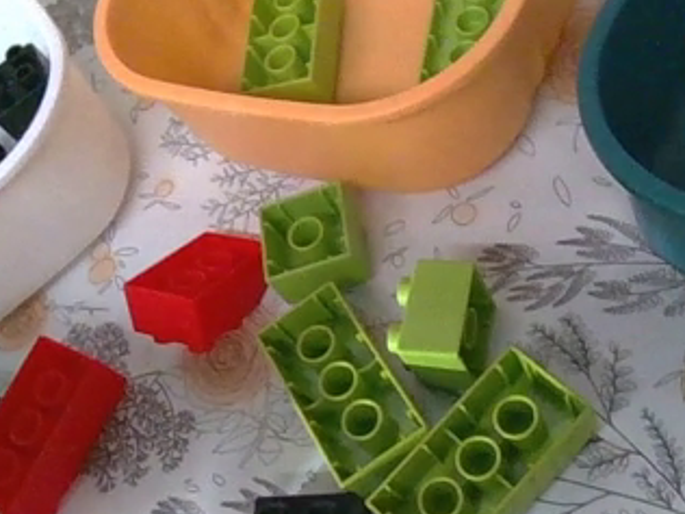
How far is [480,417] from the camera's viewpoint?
0.250 meters

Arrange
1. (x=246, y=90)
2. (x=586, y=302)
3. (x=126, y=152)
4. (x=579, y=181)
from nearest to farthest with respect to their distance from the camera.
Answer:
(x=586, y=302) < (x=579, y=181) < (x=246, y=90) < (x=126, y=152)

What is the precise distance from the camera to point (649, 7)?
248 mm

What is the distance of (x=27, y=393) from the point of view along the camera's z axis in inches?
12.15

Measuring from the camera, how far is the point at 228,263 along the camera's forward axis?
12.29 inches

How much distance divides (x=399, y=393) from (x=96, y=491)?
0.126 meters

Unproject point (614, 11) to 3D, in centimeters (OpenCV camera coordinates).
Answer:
(7.5, -6.7, 23.6)

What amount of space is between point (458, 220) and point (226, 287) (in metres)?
0.085

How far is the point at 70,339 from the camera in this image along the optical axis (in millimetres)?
343

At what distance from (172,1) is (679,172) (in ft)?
0.670

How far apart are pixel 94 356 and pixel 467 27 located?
0.190 metres

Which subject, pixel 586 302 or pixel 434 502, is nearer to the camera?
pixel 434 502

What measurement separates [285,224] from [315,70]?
0.062 m

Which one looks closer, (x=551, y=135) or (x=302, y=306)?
(x=302, y=306)

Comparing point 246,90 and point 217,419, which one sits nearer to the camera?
point 217,419

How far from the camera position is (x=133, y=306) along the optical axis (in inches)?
11.81

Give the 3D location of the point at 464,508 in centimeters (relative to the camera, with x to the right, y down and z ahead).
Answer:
(3.4, 7.1, 23.0)

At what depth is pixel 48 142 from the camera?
31.3 cm

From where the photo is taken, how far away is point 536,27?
0.906ft

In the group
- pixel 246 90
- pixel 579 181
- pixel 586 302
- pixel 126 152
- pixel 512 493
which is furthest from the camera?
pixel 126 152

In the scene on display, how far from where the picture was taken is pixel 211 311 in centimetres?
29.2

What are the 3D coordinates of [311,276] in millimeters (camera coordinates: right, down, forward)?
(-10, 7, 289)

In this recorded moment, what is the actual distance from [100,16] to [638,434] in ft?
0.774
